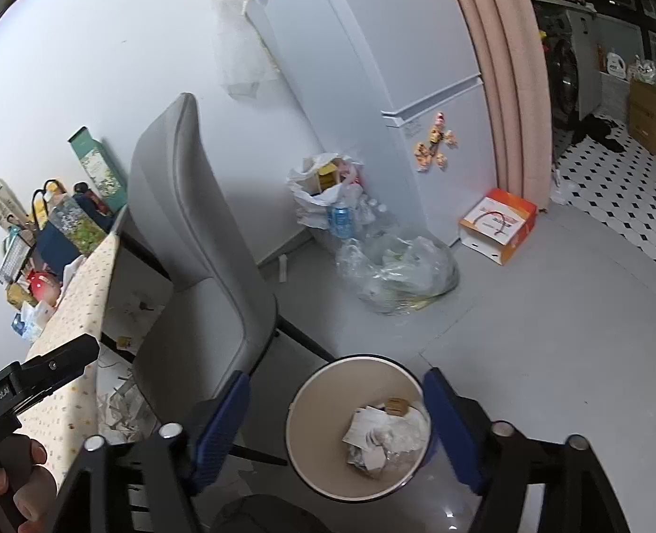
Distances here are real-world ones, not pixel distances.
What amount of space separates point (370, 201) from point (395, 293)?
37.3 centimetres

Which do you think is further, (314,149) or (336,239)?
(314,149)

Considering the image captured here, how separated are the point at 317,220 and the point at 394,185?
308mm

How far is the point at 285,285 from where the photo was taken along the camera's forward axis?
1.29 metres

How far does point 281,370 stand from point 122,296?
823mm

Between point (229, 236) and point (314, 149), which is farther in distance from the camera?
point (314, 149)

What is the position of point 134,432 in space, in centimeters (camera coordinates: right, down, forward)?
(-98.8, 79.8, 103.5)

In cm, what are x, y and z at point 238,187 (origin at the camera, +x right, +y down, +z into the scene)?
(-36.6, -32.7, 112.2)

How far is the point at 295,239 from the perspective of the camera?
1380mm

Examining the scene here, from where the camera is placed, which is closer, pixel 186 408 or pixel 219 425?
pixel 219 425

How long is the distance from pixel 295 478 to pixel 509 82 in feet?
4.67

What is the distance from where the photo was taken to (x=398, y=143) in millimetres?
742

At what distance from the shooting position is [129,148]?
0.82 m

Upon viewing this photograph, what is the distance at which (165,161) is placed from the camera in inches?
16.23

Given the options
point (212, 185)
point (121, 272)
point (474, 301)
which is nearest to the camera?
point (212, 185)

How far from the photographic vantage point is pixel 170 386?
1.862 feet

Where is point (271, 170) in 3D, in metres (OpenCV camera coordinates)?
(-0.234, -0.404, 1.154)

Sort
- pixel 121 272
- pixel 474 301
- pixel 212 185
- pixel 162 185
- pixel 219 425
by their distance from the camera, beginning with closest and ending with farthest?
pixel 219 425
pixel 212 185
pixel 162 185
pixel 474 301
pixel 121 272

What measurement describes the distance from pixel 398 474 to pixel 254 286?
494mm

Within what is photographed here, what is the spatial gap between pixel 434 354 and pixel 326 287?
527mm

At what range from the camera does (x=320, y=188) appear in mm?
1090

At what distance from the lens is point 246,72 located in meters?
0.87

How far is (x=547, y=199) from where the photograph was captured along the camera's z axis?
887mm
